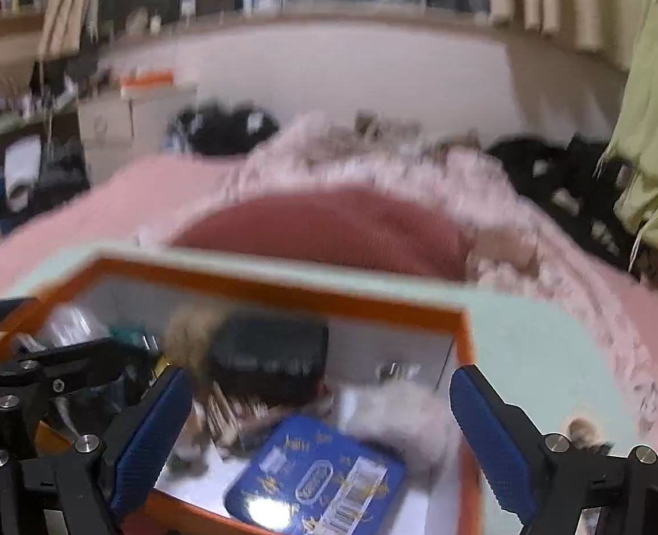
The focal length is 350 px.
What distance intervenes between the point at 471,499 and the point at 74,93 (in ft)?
6.701

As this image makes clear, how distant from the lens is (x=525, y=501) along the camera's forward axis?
56 mm

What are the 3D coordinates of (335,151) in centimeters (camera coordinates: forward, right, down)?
(104.0, 2.0, -35.1)

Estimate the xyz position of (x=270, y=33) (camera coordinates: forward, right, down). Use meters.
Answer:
(1.182, -0.225, -0.936)

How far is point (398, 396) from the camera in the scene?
0.161 meters

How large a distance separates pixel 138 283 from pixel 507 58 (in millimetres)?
1314

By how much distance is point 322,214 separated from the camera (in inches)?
14.23

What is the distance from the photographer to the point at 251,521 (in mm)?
115

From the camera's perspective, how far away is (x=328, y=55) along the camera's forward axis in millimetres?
1168

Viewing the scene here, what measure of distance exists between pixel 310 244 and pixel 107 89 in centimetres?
175.2

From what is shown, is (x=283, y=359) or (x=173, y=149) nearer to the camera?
(x=283, y=359)

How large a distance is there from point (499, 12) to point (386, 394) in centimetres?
115.2

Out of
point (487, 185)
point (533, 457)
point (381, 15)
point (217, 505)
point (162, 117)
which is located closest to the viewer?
point (533, 457)

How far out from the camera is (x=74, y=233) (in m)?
0.708

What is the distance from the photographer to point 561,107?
38.76 inches

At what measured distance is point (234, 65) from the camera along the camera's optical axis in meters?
1.281

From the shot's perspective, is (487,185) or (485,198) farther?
(487,185)

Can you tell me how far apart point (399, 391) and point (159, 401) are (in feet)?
0.381

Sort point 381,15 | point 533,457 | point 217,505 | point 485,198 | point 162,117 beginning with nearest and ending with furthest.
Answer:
point 533,457 → point 217,505 → point 485,198 → point 381,15 → point 162,117

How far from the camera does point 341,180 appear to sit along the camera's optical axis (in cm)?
55.6

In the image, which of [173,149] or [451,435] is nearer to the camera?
[451,435]

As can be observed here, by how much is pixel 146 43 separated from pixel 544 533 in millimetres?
1962

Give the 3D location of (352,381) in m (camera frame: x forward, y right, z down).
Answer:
(0.202, 0.014, 0.067)
